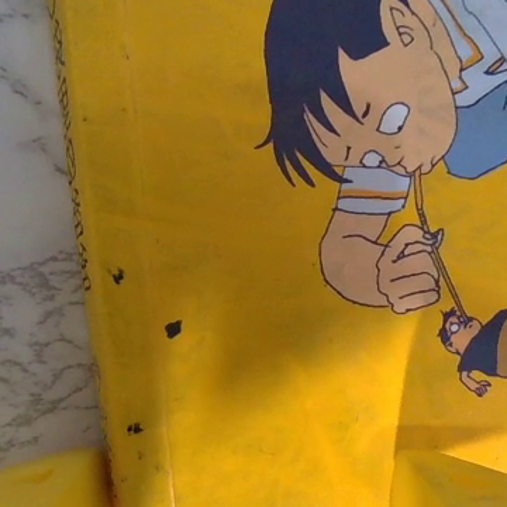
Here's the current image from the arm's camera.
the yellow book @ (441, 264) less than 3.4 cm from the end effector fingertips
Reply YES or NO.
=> NO.
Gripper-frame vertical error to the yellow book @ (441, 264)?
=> 3.0 cm up.
